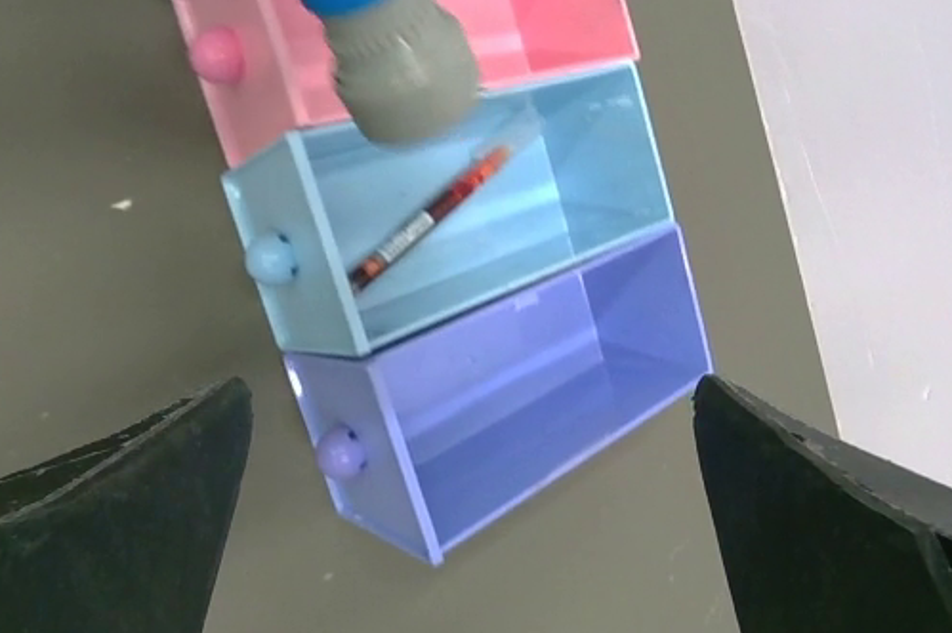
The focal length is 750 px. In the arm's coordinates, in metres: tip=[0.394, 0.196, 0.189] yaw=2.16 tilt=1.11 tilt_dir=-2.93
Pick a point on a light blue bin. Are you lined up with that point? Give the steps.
Light blue bin: pixel (285, 199)
Where the gripper would land if lowered straight down: (206, 387)
Error right in the image ≈ 0.006 m
Error up in the image ≈ 0.063 m
Image right, in the arm's axes = (cos(yaw), sin(yaw)) = (cos(2.16), sin(2.16)) = (-0.556, 0.831)
Image up, in the arm's axes = (-sin(yaw), cos(yaw)) = (-0.831, -0.556)
Move = error right * image right + error up * image up = 0.006 * (-0.556, 0.831) + 0.063 * (-0.831, -0.556) = (-0.056, -0.030) m
Goal = tip + move = (0.394, 0.196) + (-0.056, -0.030) = (0.338, 0.166) m
Length of the move = sqrt((-0.056)^2 + (-0.030)^2) = 0.064 m
Lined up (within 0.02 m)? 0.064 >= 0.02, so no
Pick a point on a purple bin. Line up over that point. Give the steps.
Purple bin: pixel (437, 431)
Where the gripper would land if lowered straight down: (206, 387)
Error right in the image ≈ 0.101 m
Error up in the image ≈ -0.021 m
Image right, in the arm's axes = (cos(yaw), sin(yaw)) = (cos(2.16), sin(2.16)) = (-0.556, 0.831)
Image up, in the arm's axes = (-sin(yaw), cos(yaw)) = (-0.831, -0.556)
Move = error right * image right + error up * image up = 0.101 * (-0.556, 0.831) + (-0.021) * (-0.831, -0.556) = (-0.039, 0.096) m
Goal = tip + move = (0.394, 0.196) + (-0.039, 0.096) = (0.355, 0.292) m
Length of the move = sqrt((-0.039)^2 + 0.096^2) = 0.104 m
Lined up already (within 0.02 m)? 0.104 >= 0.02, so no
